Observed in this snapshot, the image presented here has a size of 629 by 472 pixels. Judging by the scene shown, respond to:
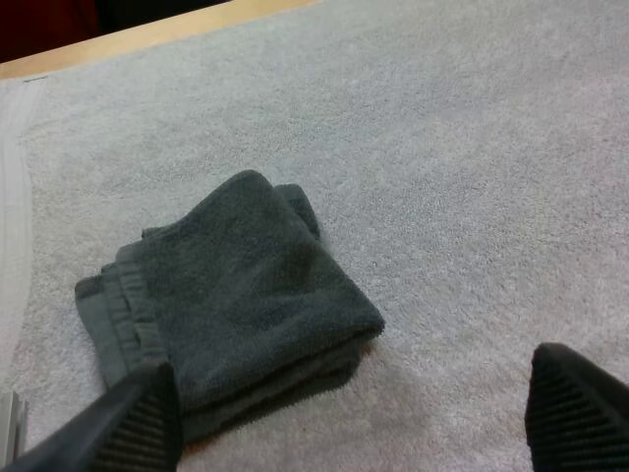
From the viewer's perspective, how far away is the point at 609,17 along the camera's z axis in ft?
1.81

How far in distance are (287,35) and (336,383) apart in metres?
0.40

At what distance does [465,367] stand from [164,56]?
1.509 feet

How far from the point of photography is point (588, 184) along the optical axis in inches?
16.73

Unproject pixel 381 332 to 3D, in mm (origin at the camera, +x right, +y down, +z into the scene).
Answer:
(33, 53, 371)

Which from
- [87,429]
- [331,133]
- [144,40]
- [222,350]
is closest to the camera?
[87,429]

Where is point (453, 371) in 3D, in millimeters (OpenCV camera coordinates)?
(72, 72, 347)

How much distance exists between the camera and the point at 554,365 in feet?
0.30

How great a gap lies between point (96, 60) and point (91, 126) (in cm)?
12.1

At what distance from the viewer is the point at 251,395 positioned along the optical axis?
12.71 inches

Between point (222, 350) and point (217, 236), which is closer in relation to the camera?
point (222, 350)

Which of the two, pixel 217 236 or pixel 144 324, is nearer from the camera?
pixel 144 324

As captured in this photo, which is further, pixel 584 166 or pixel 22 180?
pixel 22 180

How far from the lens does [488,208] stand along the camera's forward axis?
1.392 feet

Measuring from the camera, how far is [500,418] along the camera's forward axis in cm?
32.5

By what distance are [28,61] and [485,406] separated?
612mm

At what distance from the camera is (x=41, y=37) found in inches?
43.55

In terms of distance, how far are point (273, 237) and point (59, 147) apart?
0.931 feet

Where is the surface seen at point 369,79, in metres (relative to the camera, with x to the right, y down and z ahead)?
(0.037, -0.153, 0.547)

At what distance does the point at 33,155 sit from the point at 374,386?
1.278 feet

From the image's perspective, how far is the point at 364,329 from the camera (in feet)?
1.09

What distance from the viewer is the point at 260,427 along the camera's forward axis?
1.121 ft

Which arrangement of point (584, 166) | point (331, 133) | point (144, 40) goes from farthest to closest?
point (144, 40), point (331, 133), point (584, 166)
